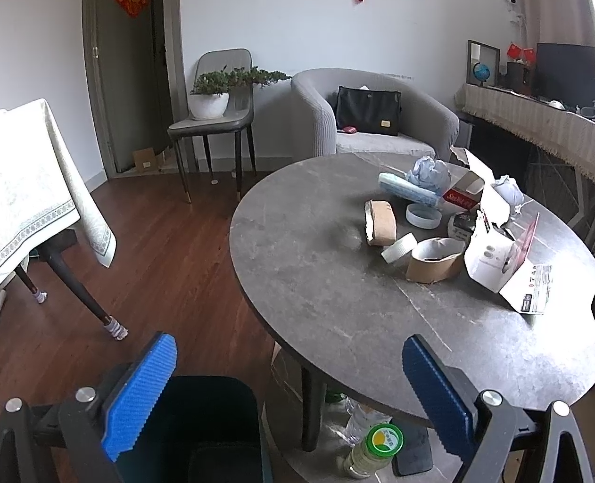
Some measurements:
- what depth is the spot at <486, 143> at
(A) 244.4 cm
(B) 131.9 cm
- B
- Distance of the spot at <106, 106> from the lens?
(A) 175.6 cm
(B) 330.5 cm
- A
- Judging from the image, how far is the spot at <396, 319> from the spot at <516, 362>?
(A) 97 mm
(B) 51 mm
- A
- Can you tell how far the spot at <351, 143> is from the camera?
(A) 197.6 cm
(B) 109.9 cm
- B
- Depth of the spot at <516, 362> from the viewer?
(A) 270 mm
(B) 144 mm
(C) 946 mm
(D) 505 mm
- B
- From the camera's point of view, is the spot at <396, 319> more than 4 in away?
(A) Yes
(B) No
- A
